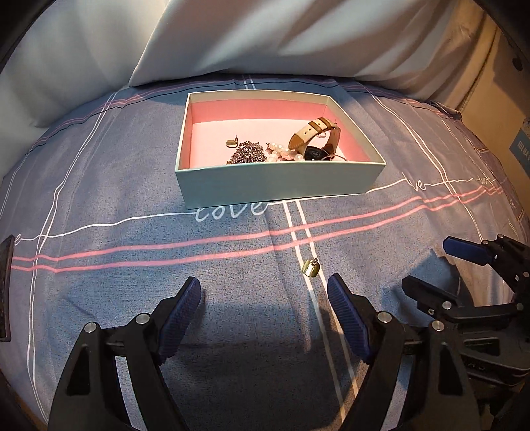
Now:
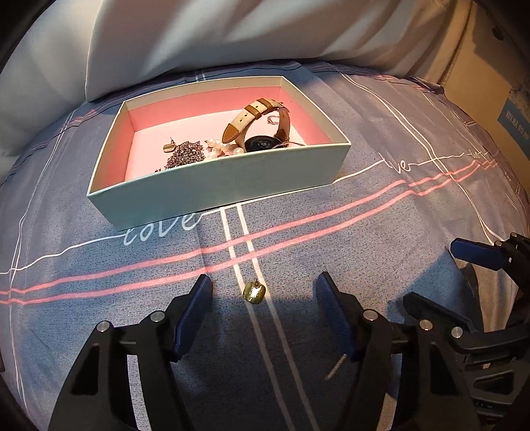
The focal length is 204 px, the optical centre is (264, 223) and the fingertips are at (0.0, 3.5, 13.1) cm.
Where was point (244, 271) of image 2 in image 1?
[303, 251]
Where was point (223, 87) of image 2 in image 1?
[278, 98]
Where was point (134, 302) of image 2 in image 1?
[208, 270]
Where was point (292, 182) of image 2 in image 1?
[338, 188]
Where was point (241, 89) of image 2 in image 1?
[293, 102]
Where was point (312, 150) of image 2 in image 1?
[359, 166]
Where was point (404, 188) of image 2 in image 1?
[420, 203]
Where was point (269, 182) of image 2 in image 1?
[320, 186]
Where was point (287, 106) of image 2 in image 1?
[339, 126]
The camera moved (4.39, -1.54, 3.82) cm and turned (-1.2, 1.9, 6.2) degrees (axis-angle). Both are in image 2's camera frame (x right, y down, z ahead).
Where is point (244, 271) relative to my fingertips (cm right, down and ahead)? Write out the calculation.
Match in image 1: (303, 251)
Lens distortion: small
Corrected for the turn = (303, 251) rotated by (1.2, -1.9, -6.2) degrees = (298, 243)
Disparity in x = 298 - 244 = 54 px
Pixels from centre = 298 - 264 = 34 px
Depth = (focal length · move right - pixels from centre · move ahead) / disparity = (204 · 4.39 - 34 · 3.82) / 54 = (895.56 - 129.88) / 54 = 765.68 / 54 = 14.2 cm
Right of the camera = (x - centre x) · depth / focal length = (244 - 264) · 14.2 / 204 = -1.4 cm
Down from the camera = (y - centre y) · depth / focal length = (271 - 223) · 14.2 / 204 = 3.3 cm
Offset = (right, down, depth) - fingertips = (-1.4, 3.3, 14.2) - (0.0, 3.5, 13.1) = (-1.4, -0.2, 1.1) cm
Would the fingertips close on that exact spot? maybe
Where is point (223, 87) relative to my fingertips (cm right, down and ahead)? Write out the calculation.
Match in image 1: (278, 98)
Lens distortion: too large to triangulate
Depth ≈ 20.2 cm
Right of the camera ≈ -5.0 cm
Down from the camera ≈ -16.4 cm
Offset = (right, down, depth) - fingertips = (-5.0, -16.4, 20.2) - (0.0, 3.5, 13.1) = (-5.0, -19.9, 7.1) cm
Would the fingertips close on that exact spot? no
